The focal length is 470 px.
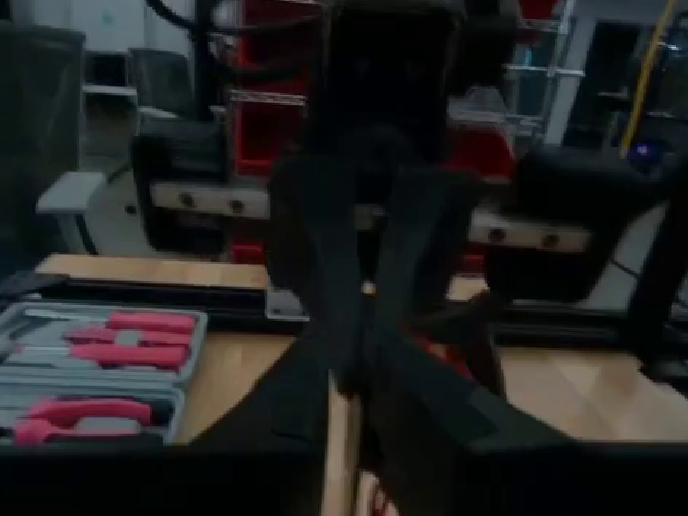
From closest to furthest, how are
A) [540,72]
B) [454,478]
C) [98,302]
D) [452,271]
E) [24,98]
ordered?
1. [454,478]
2. [452,271]
3. [98,302]
4. [24,98]
5. [540,72]

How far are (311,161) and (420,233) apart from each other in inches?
1.72

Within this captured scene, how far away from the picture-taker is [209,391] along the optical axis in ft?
1.393

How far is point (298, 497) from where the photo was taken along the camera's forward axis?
0.044 metres

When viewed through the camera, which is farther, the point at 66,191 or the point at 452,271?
the point at 66,191

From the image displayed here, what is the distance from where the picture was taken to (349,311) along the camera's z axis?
0.131m

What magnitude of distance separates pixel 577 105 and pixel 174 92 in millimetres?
4213

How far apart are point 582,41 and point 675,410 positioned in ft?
18.138

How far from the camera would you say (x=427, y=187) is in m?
0.157

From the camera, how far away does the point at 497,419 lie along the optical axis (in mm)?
64

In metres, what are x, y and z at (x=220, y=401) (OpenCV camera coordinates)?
(-0.111, 0.129, 0.414)

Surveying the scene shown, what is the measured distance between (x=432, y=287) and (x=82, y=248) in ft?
3.758

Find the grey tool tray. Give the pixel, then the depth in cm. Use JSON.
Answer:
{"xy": [73, 370], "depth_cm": 38.9}

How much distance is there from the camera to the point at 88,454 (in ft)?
0.110

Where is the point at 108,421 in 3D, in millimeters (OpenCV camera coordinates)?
(-181, 126, 346)

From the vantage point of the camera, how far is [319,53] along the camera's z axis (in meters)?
0.168

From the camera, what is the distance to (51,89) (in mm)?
1173

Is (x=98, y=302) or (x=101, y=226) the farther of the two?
(x=101, y=226)
